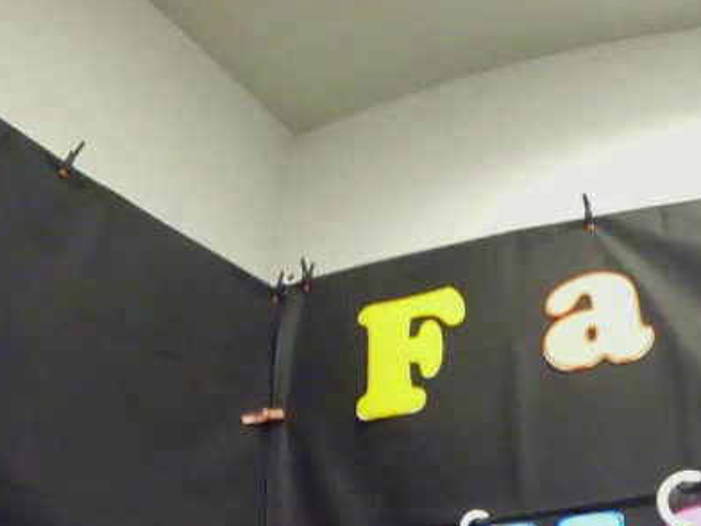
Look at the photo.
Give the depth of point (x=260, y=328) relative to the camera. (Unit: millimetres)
1473 mm
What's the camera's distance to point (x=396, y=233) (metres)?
1.937 m
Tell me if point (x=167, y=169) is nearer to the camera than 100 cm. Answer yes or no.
no
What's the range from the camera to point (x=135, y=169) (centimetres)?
191.5 cm
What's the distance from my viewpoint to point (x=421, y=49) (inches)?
87.7 in
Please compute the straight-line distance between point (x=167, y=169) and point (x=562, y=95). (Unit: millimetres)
1469 mm
